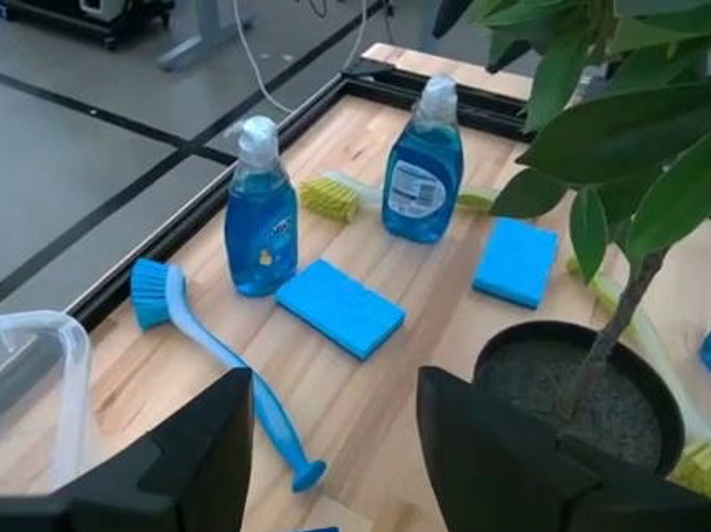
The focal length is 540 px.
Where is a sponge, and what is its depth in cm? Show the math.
Location: (515, 265)
Edge pixels: (485, 251), (547, 272)
Size in pixels = √((547 - 485)² + (272 - 251)²) = 65 px
Actual size ≈ 6.1 cm
Depth = focal length × actual size / size in pixels = 540 × 6.1 / 65 = 50.7 cm
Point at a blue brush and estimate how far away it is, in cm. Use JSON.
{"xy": [159, 281], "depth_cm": 48.1}
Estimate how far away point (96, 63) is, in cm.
275.8
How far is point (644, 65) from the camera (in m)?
0.144
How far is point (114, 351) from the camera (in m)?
0.469
